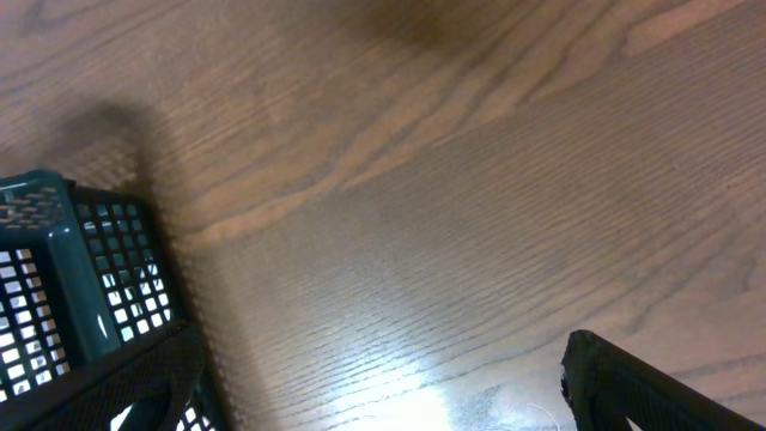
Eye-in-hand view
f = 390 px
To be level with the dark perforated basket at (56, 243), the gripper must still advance 21.0 cm.
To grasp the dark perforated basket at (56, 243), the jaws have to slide left.
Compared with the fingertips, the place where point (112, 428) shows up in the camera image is lower.
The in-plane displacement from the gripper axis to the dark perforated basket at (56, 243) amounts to 27.3 cm to the left and 8.6 cm down.
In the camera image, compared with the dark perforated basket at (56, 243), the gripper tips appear lower.
